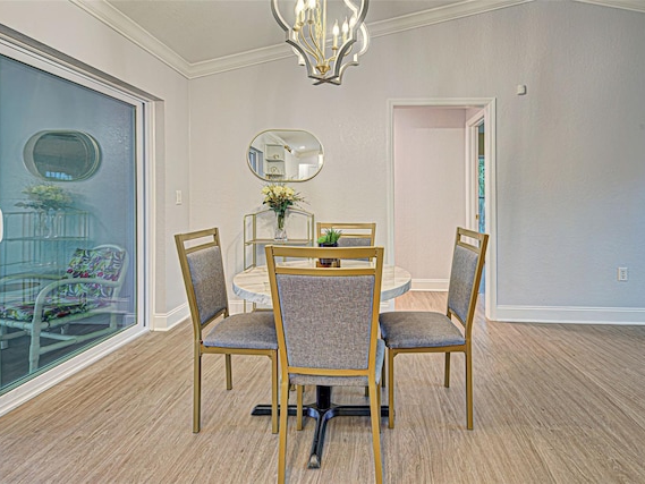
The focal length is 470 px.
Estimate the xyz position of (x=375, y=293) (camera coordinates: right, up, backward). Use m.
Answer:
(0.19, -0.18, -1.65)

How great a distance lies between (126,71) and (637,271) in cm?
448

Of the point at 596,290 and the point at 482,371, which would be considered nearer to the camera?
the point at 482,371

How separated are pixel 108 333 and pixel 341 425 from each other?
2.06 m

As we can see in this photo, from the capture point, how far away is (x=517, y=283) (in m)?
4.24

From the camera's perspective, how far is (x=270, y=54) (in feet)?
14.2

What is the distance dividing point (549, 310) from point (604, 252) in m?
0.70

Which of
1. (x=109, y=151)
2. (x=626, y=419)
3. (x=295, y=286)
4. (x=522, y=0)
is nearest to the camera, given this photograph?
(x=295, y=286)

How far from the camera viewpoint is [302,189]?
14.7 ft

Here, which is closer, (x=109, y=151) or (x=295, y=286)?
(x=295, y=286)

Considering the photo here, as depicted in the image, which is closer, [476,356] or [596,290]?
[476,356]

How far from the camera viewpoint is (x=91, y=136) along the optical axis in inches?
126

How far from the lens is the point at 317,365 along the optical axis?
1.74 m

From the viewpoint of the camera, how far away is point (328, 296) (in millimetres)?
1655

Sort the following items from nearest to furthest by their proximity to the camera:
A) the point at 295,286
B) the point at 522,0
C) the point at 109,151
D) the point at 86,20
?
the point at 295,286 < the point at 86,20 < the point at 109,151 < the point at 522,0

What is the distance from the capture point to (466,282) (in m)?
2.29

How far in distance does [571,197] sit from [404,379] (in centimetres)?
246

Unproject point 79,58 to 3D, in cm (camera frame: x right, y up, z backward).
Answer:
(-145, 110, -283)

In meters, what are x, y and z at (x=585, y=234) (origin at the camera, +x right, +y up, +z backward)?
(2.34, 0.07, -4.14)

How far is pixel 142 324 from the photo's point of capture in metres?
3.93

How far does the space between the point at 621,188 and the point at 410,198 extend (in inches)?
88.3

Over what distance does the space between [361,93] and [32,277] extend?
3.03 m

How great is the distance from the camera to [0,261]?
2.43 m
